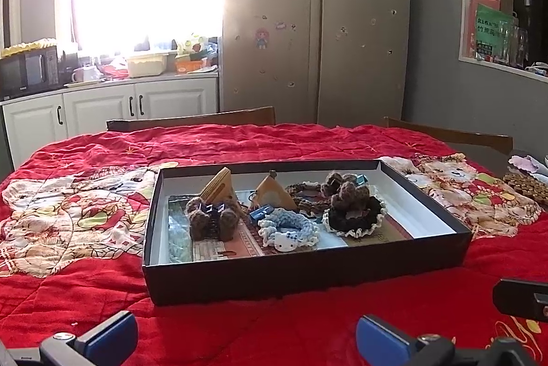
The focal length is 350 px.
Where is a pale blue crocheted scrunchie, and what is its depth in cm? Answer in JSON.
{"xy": [284, 241], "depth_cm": 33.1}
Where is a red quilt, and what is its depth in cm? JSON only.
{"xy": [289, 350], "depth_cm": 23.8}
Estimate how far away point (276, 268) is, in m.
0.28
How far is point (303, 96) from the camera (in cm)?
151.3
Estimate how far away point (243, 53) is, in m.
1.39
